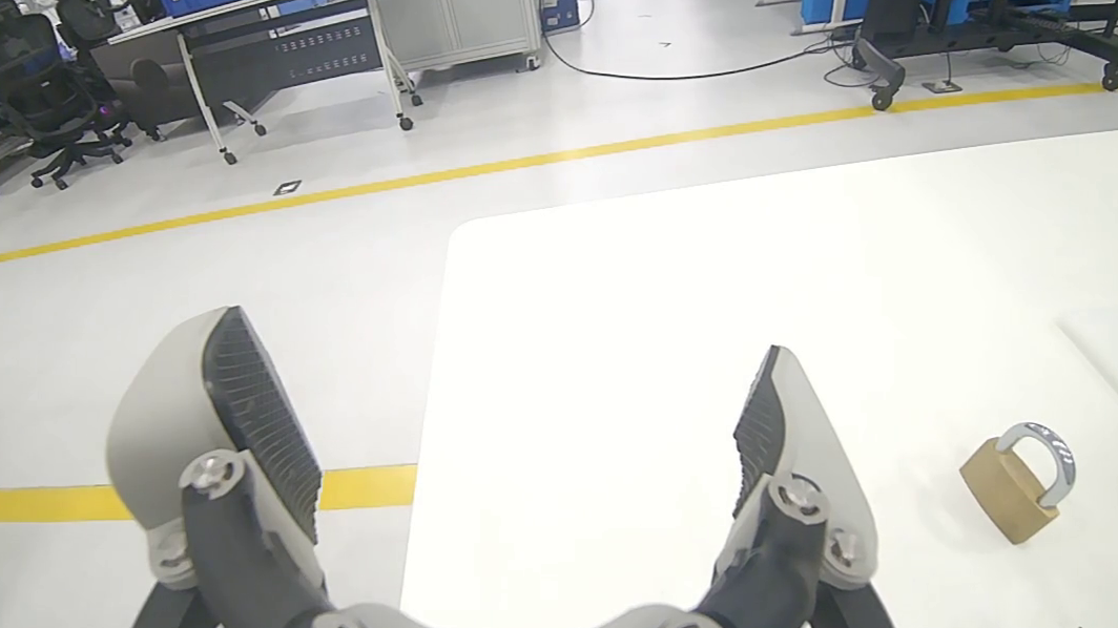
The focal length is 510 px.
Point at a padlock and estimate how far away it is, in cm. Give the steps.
Location: (1006, 487)
Edges: (997, 440), (1055, 518)
Apparent size = √((1055 - 997)² + (518 - 440)²) = 97 px
Real size ≈ 4.3 cm
Depth = focal length × real size / apparent size = 510 × 4.3 / 97 = 22.6 cm
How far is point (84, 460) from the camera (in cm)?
137.5
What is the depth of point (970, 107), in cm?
186.3
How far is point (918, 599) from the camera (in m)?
0.235
